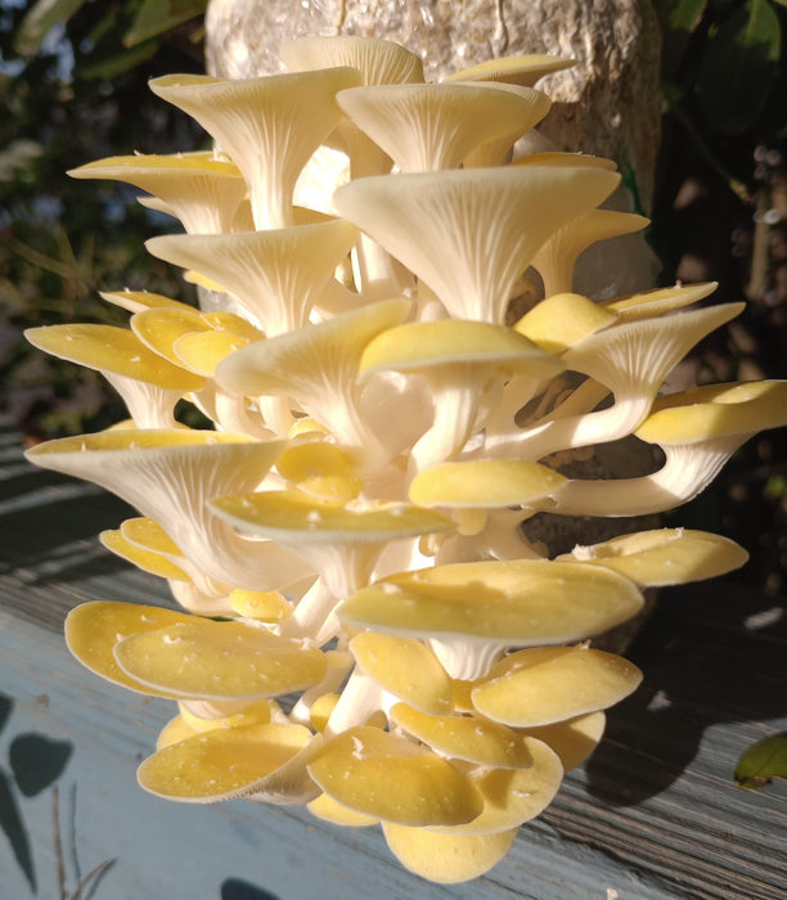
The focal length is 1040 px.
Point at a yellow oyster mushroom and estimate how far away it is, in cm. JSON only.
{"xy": [493, 608], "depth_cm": 19.6}
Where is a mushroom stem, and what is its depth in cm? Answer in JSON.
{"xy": [570, 431], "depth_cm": 24.4}
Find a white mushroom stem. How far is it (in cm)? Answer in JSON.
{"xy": [656, 485], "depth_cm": 25.2}
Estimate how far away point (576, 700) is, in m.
0.214
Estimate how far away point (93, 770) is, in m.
0.344
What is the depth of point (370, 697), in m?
0.241
